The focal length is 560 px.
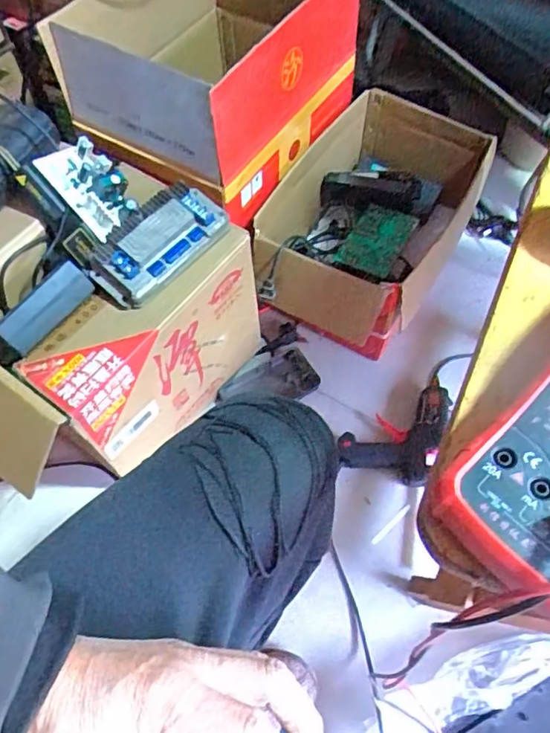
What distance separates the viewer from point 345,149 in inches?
40.39

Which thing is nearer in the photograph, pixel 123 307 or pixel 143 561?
pixel 143 561

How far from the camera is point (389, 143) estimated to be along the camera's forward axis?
1.01 metres

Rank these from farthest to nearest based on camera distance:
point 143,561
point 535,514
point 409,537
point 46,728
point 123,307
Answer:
point 409,537
point 123,307
point 143,561
point 46,728
point 535,514

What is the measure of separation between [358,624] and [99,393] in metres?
0.46

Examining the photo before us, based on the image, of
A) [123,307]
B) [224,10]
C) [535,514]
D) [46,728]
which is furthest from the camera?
[224,10]

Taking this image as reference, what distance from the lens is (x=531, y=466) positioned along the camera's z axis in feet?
0.80

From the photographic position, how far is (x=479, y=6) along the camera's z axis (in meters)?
0.97

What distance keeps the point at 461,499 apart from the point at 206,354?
58.9 cm

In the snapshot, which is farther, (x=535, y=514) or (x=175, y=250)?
(x=175, y=250)

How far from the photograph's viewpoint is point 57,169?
733 millimetres

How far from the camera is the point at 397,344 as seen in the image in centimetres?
102.9

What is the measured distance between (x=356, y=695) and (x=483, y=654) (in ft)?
0.54

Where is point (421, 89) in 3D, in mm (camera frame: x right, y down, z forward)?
(302, -572, 1165)

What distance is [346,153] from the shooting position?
40.61 inches

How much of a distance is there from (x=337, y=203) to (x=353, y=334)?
0.972 ft

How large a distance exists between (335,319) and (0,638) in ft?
2.13

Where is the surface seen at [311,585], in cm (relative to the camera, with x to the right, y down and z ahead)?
(5.1, 30.2, 77.9)

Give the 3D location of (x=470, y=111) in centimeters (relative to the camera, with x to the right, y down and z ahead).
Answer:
(40.6, -53.0, 117.4)

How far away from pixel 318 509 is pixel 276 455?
0.168 ft

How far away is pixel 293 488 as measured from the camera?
15.37 inches

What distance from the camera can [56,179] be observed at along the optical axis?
73.1cm

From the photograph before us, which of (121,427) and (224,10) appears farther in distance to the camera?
(224,10)
